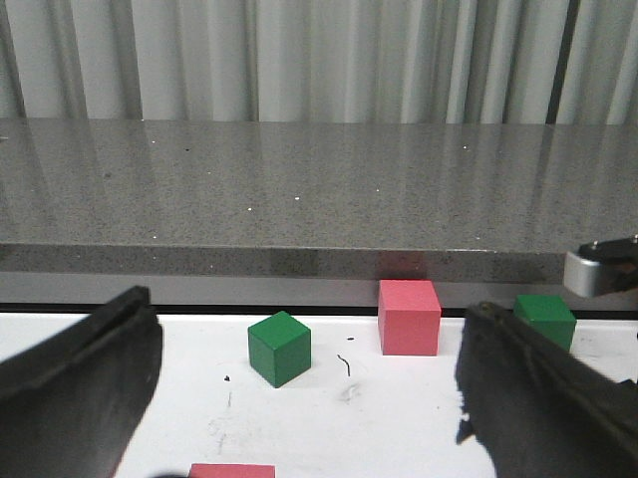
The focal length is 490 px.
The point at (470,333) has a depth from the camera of 0.101 m.
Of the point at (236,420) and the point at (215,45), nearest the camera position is the point at (236,420).
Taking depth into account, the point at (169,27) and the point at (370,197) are 0.679 m apart.
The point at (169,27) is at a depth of 1.094 m.
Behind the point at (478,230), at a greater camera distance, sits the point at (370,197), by 0.105 m.
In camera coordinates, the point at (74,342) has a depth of 0.077 m.
